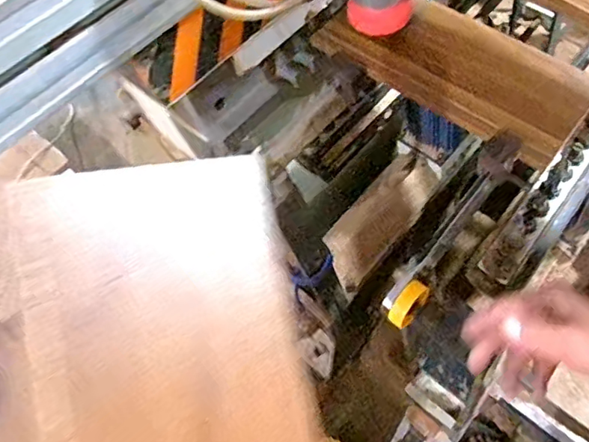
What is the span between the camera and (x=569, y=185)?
642mm

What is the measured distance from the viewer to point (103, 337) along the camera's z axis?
0.34m

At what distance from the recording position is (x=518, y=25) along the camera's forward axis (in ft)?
4.16

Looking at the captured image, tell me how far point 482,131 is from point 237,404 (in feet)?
1.27

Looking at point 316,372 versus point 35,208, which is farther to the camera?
point 316,372

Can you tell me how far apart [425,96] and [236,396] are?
40.2 cm

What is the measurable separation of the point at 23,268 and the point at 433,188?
0.90 meters

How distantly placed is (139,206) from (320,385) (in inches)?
39.08

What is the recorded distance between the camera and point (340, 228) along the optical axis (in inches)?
41.75

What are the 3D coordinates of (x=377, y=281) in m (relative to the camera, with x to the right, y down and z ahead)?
(0.195, 0.133, 1.207)

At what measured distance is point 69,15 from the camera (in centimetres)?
44.5

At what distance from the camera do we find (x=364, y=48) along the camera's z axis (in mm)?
649

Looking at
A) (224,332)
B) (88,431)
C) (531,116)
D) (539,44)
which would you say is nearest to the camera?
(88,431)

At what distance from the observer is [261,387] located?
357mm

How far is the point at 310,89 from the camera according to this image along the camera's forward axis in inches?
27.21

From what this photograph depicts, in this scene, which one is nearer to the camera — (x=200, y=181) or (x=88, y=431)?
(x=88, y=431)

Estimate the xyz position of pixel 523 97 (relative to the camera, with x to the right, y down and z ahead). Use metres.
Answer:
(0.263, -0.142, 0.563)

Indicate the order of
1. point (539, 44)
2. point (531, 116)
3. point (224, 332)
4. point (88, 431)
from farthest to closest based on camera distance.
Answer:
1. point (539, 44)
2. point (531, 116)
3. point (224, 332)
4. point (88, 431)

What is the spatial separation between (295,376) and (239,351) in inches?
1.59

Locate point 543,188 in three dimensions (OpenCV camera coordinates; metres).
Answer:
(0.325, -0.041, 0.645)

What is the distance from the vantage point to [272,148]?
2.130 feet

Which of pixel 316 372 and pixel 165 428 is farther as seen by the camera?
pixel 316 372

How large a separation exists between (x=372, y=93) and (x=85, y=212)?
0.51m
